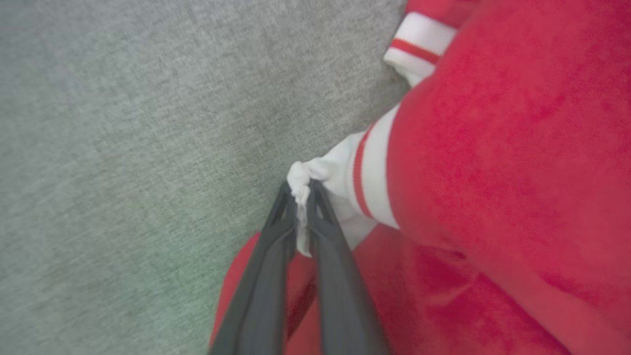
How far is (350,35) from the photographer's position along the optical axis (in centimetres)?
8.9

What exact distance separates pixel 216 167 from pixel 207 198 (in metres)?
0.013

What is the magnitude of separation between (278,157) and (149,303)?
7.9 cm

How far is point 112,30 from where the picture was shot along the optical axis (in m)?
0.083

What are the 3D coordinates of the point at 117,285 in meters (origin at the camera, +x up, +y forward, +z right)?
(-0.046, 0.092, -0.077)

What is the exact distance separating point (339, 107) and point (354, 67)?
1.6 centimetres

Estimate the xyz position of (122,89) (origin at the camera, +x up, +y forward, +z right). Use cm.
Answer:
(2.9, 8.5, -6.9)

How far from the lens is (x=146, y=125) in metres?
0.087

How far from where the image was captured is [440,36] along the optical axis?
84 millimetres

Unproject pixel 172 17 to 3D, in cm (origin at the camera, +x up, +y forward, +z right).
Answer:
(5.4, 8.4, -5.0)

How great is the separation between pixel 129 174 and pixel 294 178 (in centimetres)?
6.1

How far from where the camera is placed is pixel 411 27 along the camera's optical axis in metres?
0.086

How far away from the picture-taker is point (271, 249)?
70 millimetres

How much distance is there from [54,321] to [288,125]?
125 millimetres

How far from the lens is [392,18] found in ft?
0.294

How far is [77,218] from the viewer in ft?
0.289

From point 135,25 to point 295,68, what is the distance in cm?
5.9

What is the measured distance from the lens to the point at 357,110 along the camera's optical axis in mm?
92
